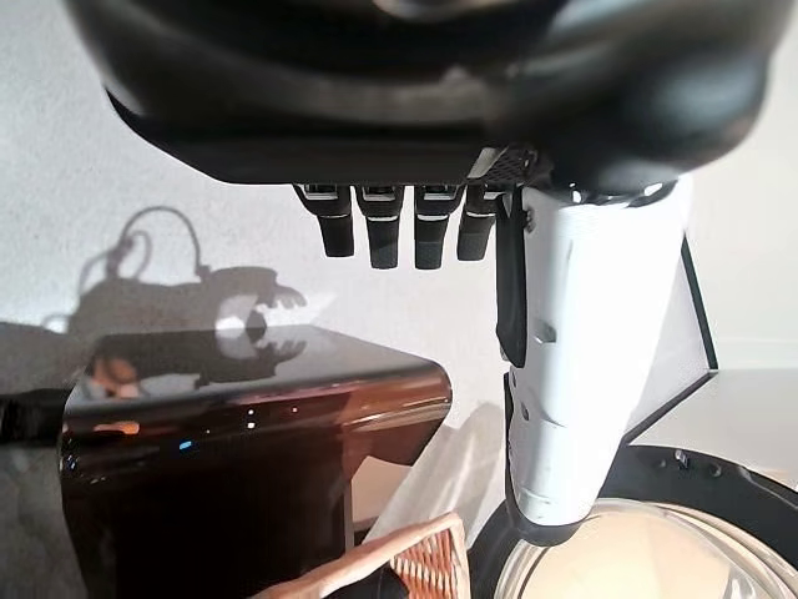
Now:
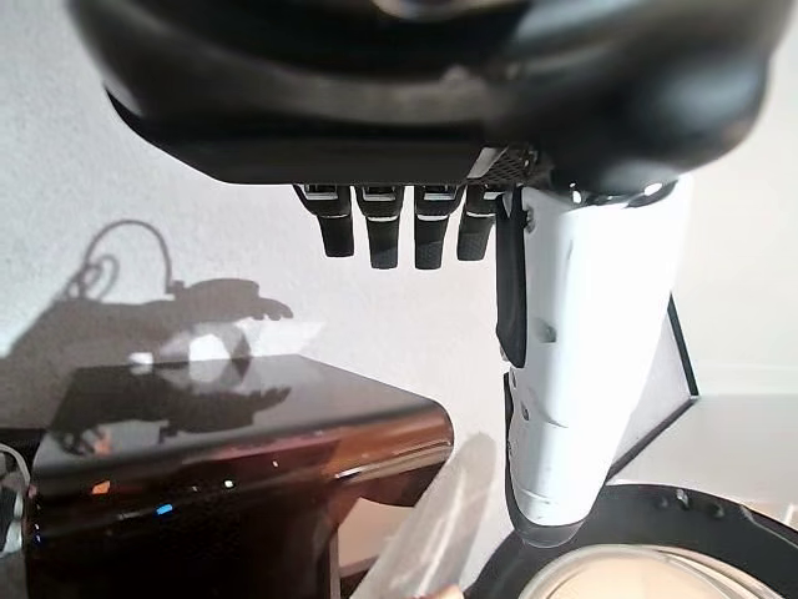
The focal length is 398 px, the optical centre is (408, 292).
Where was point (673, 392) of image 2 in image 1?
[693, 366]
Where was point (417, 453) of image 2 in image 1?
[420, 408]
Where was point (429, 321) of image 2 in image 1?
[439, 293]
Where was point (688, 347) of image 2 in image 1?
[709, 324]
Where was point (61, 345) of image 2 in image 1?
[89, 314]
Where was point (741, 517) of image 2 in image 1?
[738, 476]
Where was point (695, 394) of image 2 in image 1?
[714, 368]
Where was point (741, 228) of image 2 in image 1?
[767, 197]
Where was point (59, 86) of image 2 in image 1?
[74, 67]
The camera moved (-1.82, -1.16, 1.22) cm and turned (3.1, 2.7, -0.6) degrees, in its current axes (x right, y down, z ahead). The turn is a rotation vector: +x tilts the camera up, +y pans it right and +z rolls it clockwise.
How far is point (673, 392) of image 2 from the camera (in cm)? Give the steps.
In image 1: (693, 366)
Lens distortion: small
With the camera's turn undone = (693, 366) rotated by (-3.1, -2.7, 0.6) degrees = (668, 389)
Parallax in x = 668 − 673 = -5 px, too small to triangulate
Estimated depth ≈ 143.5 cm
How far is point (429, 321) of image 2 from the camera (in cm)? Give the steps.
In image 1: (439, 293)
Lens distortion: small
With the camera's turn undone = (439, 293) rotated by (-3.1, -2.7, 0.6) degrees = (420, 315)
Parallax in x = 420 − 429 = -9 px, too small to triangulate
Estimated depth ≈ 82.4 cm
